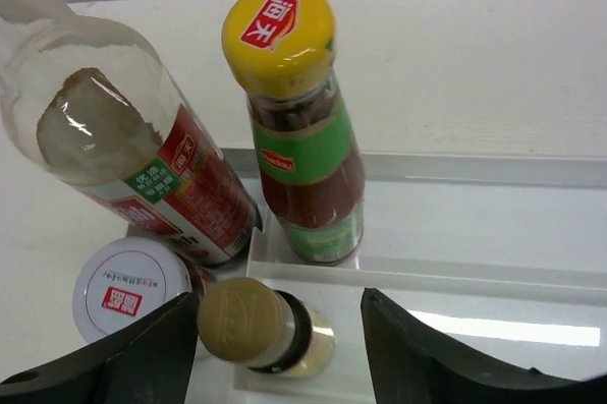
Estimate the camera's range to the yellow-capped bottle at [278, 41]. No need to be exact.
4 inches
